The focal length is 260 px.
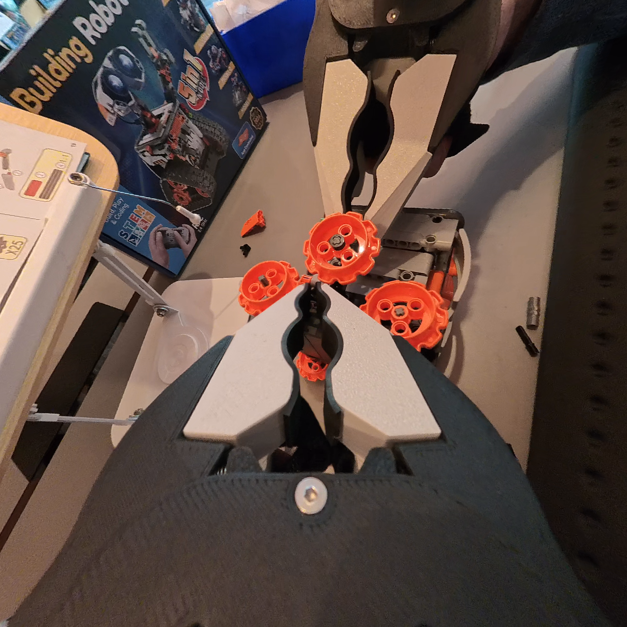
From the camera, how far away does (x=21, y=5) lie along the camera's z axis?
128.31 inches

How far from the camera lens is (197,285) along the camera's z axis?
36.9 cm

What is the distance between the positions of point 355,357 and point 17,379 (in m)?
0.201

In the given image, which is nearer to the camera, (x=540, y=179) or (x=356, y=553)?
(x=356, y=553)

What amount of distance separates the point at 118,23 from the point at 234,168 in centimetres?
18.2

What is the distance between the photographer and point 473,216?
0.258 metres

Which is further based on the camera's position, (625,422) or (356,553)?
(625,422)

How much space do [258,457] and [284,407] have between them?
16mm

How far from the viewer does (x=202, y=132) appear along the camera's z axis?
1.211 feet

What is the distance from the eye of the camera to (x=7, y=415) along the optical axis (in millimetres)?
149

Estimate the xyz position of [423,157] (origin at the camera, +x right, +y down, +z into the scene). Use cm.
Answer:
(5.4, -7.7, 13.0)

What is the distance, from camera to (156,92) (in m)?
0.317

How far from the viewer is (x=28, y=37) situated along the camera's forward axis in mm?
235

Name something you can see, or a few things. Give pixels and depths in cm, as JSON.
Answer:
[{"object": "tabletop", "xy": [502, 237], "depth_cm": 24.1}, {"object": "brick model", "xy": [412, 252], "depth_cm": 16.2}]

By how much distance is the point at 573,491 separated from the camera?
0.154 m

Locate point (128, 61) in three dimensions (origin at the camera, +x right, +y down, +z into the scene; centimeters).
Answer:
(-20.4, -27.8, 29.0)

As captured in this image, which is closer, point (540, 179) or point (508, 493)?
point (508, 493)

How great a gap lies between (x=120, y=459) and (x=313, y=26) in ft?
0.678
